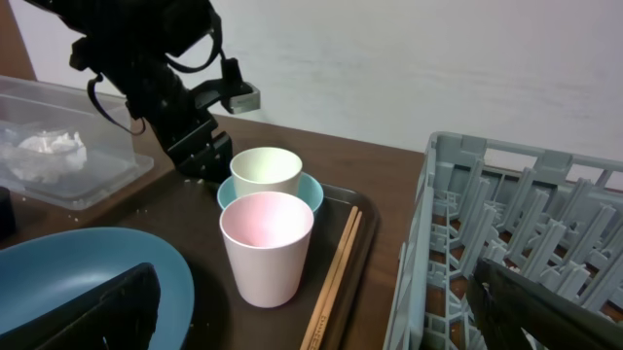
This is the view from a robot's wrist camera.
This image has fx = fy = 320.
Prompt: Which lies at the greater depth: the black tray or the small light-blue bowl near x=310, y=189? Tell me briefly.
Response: Probably the small light-blue bowl.

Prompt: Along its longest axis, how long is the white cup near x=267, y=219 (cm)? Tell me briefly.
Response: 9.9 cm or so.

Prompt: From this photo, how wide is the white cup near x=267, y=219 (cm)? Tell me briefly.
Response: 6.4 cm or so.

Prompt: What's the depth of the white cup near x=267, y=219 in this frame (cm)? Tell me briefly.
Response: Looks like 29.3 cm.

